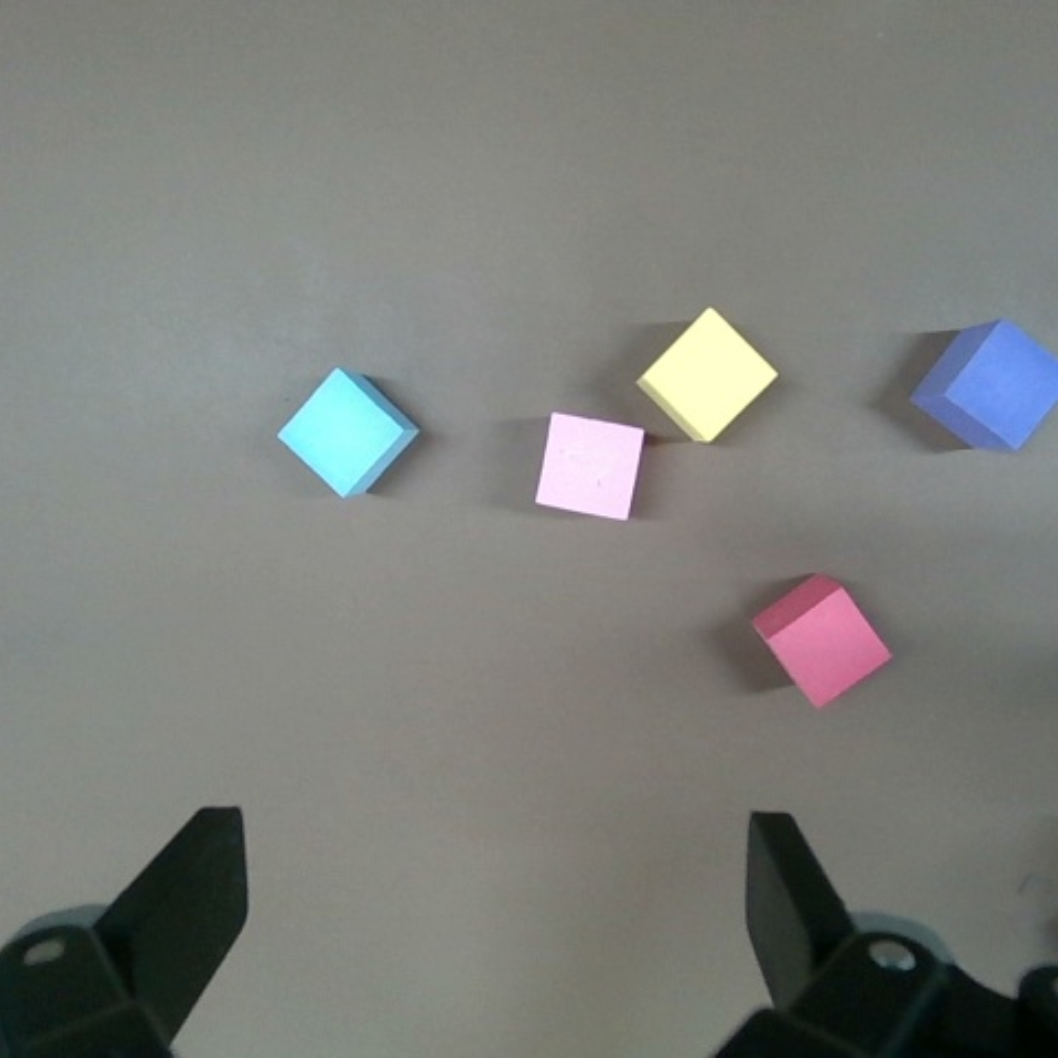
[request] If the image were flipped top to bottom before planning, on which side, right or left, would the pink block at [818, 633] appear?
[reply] right
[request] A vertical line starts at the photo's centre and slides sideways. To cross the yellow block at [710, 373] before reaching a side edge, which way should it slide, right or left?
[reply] right
